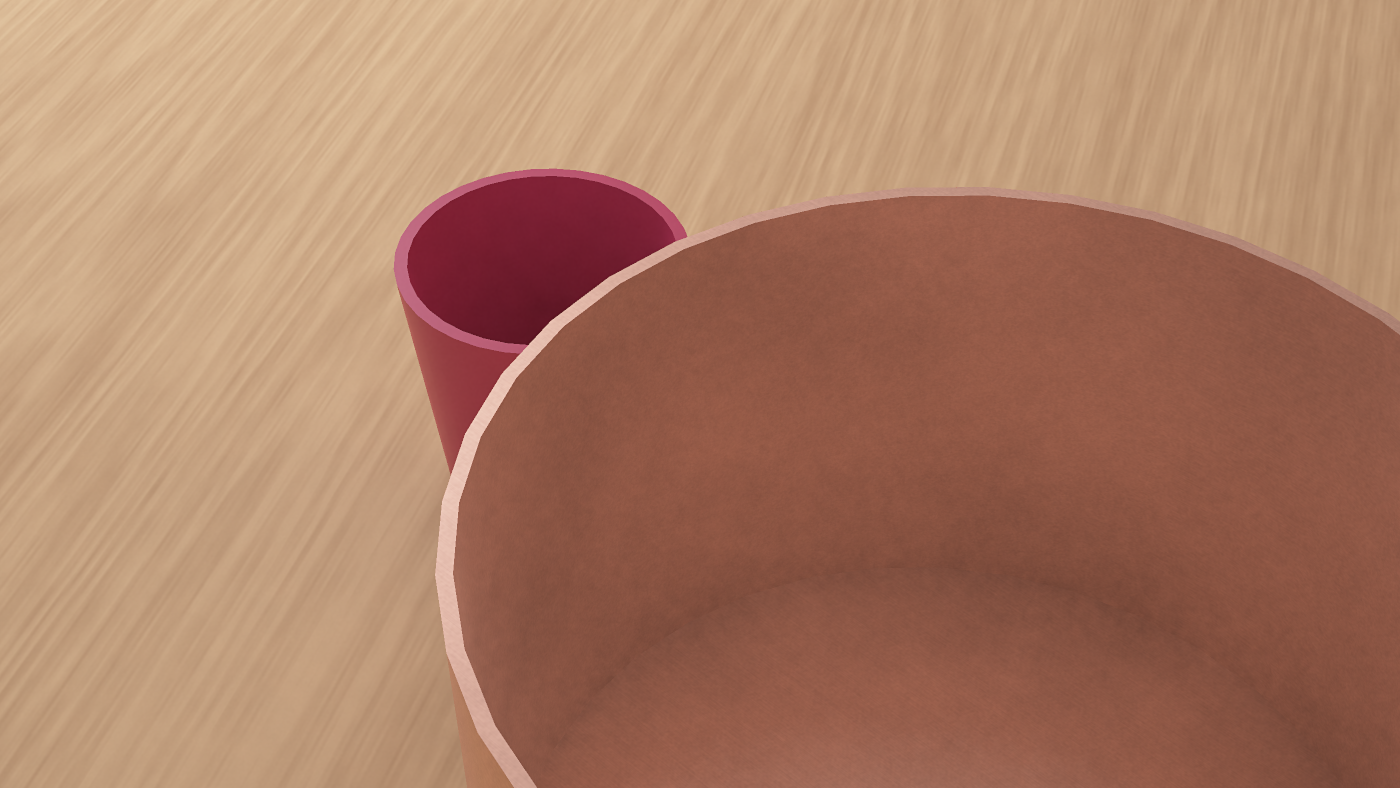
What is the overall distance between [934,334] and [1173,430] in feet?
0.186

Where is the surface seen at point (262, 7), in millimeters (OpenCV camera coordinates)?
(-149, -132, 687)

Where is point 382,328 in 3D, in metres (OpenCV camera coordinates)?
(-0.089, -0.018, 0.564)

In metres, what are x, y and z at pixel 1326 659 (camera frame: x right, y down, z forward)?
(0.137, 0.058, 0.441)

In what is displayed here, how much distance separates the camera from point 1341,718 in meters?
0.441

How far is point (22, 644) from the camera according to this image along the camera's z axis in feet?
1.566

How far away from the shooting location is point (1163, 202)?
24.06 inches

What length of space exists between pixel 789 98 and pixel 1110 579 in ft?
0.757

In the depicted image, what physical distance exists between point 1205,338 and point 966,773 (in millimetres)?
110

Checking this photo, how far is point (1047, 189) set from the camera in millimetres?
615

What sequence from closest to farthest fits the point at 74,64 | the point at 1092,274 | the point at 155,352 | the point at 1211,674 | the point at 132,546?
the point at 1092,274 → the point at 1211,674 → the point at 132,546 → the point at 155,352 → the point at 74,64

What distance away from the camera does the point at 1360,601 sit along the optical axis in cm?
42.4

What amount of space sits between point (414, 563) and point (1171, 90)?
309 mm

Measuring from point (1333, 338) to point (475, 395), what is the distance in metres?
0.183

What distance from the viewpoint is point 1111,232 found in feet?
1.379

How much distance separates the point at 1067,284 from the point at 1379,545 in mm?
84

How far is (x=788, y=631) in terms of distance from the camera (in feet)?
1.567

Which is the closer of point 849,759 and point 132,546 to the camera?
point 849,759

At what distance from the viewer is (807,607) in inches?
19.03

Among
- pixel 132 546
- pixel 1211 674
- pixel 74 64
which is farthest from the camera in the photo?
pixel 74 64

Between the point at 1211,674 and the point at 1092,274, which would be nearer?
the point at 1092,274

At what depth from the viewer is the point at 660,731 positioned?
455mm
